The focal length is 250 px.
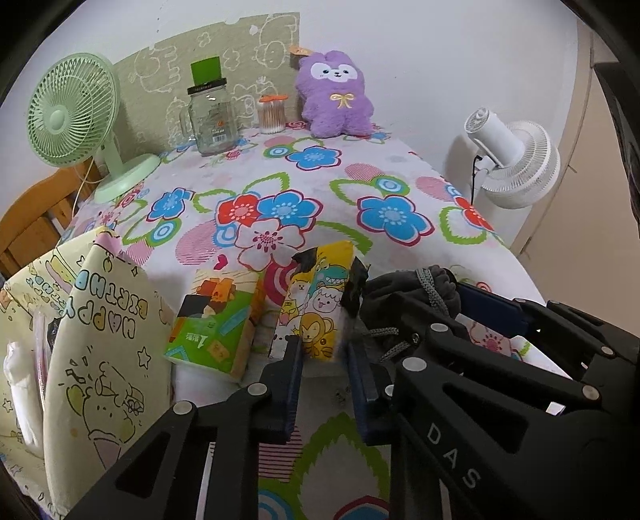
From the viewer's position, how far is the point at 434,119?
521mm

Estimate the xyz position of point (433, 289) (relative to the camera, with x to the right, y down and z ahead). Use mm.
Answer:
(60, 5, 123)

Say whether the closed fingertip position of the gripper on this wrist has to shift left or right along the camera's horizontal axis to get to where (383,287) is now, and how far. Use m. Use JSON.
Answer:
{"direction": "right", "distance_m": 0.035}

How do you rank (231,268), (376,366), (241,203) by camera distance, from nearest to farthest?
(376,366) < (231,268) < (241,203)

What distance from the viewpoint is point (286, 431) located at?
0.212ft

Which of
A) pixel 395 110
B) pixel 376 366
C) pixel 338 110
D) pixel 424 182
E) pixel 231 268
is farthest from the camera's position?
pixel 395 110

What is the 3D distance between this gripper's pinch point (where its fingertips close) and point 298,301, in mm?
27

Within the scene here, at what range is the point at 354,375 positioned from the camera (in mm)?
89

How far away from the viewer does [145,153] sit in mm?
399

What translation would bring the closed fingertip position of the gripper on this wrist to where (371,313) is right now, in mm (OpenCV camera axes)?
(29, -15, 9)

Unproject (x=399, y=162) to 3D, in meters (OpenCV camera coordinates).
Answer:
(0.117, -0.177, 0.329)

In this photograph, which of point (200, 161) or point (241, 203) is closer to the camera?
point (241, 203)

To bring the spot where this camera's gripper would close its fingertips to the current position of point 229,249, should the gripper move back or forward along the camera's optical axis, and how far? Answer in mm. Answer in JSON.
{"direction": "forward", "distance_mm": 86}

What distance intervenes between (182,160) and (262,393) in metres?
0.48

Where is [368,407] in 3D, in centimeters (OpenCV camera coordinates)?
(1.5, 4.1, 7.0)

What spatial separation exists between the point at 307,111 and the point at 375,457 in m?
0.49

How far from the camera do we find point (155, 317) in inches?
5.23

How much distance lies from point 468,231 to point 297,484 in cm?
27.2

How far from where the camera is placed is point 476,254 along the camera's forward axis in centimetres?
20.9

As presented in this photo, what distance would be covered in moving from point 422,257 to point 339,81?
37.2 centimetres

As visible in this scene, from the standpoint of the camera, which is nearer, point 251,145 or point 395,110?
point 251,145

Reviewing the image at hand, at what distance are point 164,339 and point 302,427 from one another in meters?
0.11

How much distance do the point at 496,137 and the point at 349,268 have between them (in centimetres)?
58.9

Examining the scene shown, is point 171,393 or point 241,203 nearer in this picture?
point 171,393

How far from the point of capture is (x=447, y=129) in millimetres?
549

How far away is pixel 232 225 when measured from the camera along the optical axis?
23.8cm

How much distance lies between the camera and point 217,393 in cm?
13.7
